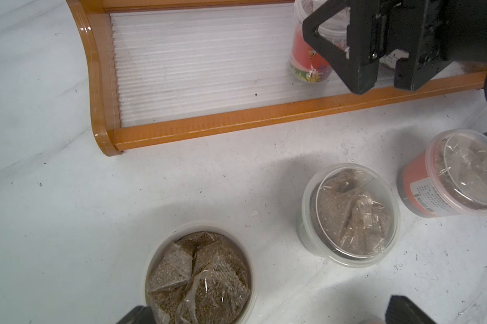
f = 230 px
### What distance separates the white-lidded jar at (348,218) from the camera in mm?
around 180 mm

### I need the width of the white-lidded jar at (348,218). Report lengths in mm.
around 75 mm

